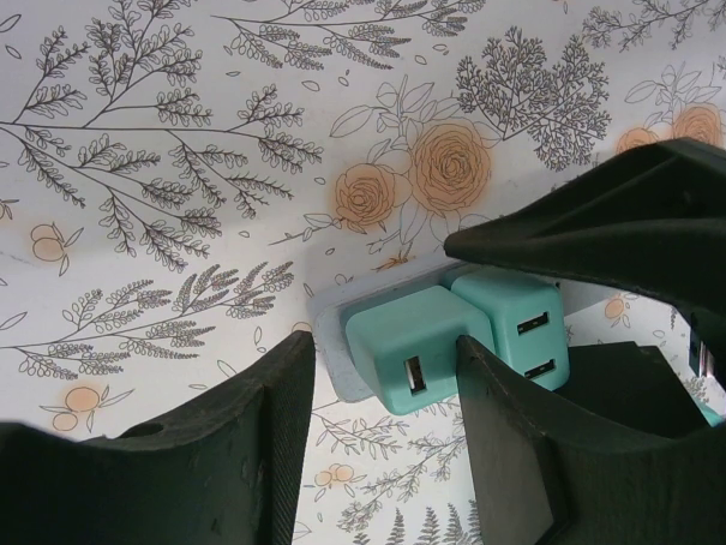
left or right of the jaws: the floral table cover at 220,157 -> left
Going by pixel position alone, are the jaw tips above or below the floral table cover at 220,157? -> below
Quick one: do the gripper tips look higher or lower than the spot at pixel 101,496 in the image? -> higher
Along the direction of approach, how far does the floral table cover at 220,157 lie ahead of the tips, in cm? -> 7.1
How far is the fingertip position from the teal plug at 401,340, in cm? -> 0.8
